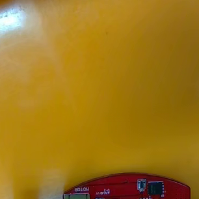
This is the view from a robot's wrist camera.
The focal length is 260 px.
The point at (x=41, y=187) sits 10.8 centimetres from the camera.
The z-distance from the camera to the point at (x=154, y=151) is 10.8 centimetres.
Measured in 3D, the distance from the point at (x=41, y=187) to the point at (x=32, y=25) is 6.7 centimetres.
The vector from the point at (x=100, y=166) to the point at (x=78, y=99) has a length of 3.0 centimetres.
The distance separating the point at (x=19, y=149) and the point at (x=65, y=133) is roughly 2.0 centimetres.
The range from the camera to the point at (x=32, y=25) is 9.1 centimetres.
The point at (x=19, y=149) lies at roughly 10.3 centimetres from the camera.
